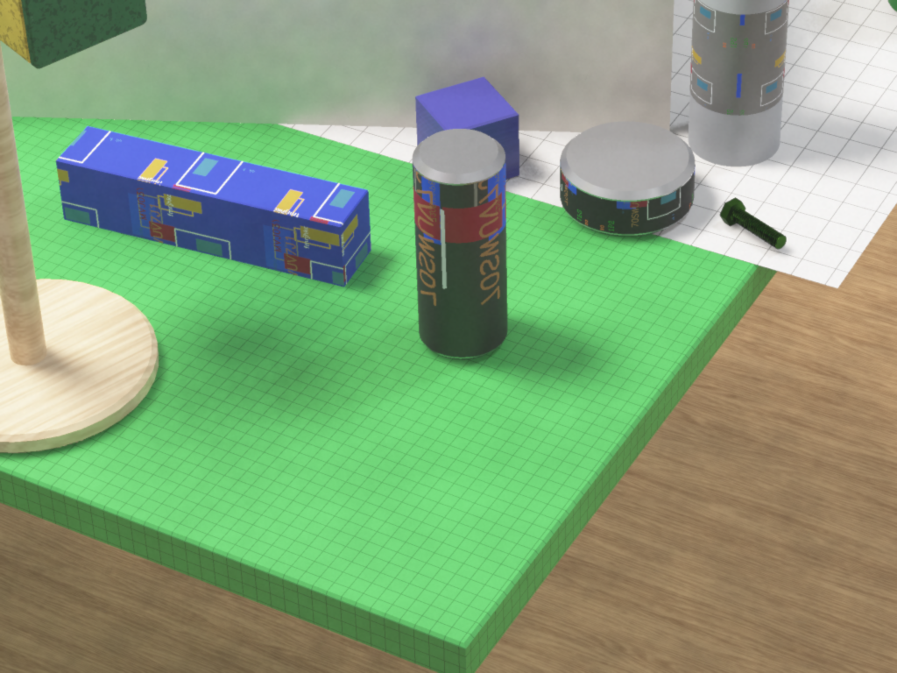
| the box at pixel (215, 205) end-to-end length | 0.2 meters |
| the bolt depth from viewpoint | 1.7 meters |
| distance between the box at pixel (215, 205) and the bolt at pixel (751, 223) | 0.3 meters |
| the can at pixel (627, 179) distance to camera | 1.7 meters |
